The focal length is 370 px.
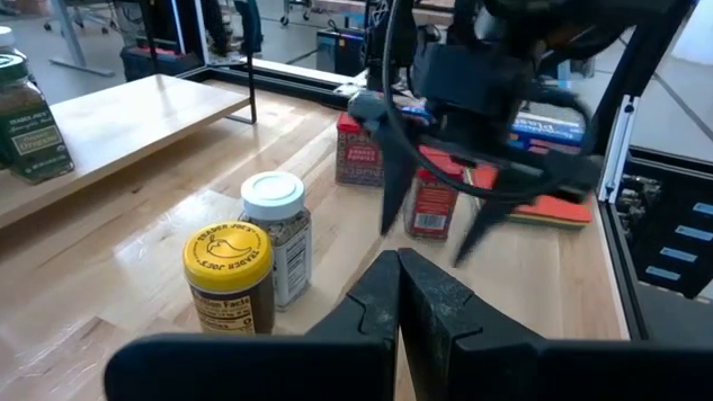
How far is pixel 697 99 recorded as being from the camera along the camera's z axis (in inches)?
120.71

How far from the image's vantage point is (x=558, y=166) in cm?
22.2

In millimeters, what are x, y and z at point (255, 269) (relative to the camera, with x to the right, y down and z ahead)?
(-57, 39, 204)

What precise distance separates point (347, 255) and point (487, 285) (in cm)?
13.9

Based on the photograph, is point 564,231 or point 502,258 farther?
point 564,231

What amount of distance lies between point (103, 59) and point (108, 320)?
4150 millimetres

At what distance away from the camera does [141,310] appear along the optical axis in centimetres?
29.6

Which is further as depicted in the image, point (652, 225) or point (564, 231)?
point (652, 225)

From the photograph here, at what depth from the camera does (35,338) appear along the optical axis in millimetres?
270

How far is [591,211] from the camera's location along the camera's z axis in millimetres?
470

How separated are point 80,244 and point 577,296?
481 mm

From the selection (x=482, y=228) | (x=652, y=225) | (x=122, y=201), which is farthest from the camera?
(x=652, y=225)

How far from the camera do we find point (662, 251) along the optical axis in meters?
0.583

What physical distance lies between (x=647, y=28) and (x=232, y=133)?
1.955 ft

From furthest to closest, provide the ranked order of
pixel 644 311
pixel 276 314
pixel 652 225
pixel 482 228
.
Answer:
1. pixel 652 225
2. pixel 644 311
3. pixel 276 314
4. pixel 482 228

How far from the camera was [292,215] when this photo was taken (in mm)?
258

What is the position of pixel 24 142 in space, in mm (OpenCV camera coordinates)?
(-298, -52, 327)

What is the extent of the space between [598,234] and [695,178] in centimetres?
23.8

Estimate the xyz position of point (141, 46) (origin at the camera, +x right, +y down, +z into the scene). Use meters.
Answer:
(-1.571, -1.123, 2.663)

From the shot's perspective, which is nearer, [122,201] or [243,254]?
[243,254]

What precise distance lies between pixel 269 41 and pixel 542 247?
3.890 m

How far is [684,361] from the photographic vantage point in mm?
33

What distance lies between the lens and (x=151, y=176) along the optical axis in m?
0.455
